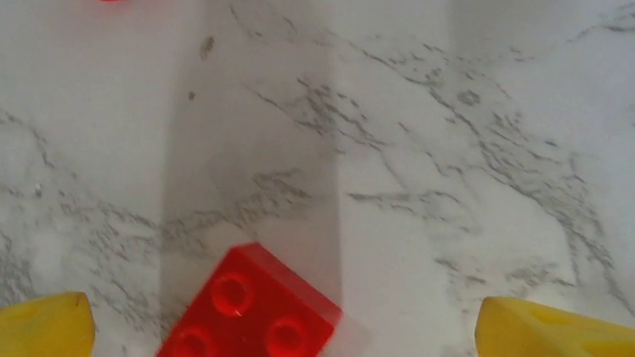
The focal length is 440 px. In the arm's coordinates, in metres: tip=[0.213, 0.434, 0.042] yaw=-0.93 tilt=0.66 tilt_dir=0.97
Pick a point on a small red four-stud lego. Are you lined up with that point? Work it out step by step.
Small red four-stud lego: pixel (244, 337)
Where the gripper would land if lowered vertically: (291, 313)
Offset right in the image ~ -0.011 m
Offset up in the image ~ -0.007 m
Image right, in the arm's axes = (cos(yaw), sin(yaw)) = (cos(-0.93), sin(-0.93)) = (0.598, -0.802)
Image up, in the arm's axes = (-sin(yaw), cos(yaw)) = (0.802, 0.598)
Move = offset right * image right + offset up * image up = -0.011 * (0.598, -0.802) + (-0.007) * (0.802, 0.598) = (-0.012, 0.005) m
New position = tip + move = (0.213, 0.434) + (-0.012, 0.005) = (0.201, 0.439) m
Distance to move = sqrt((-0.012)**2 + 0.005**2) = 0.013 m
Lined up (within 0.02 m)? 0.013 < 0.02, so yes
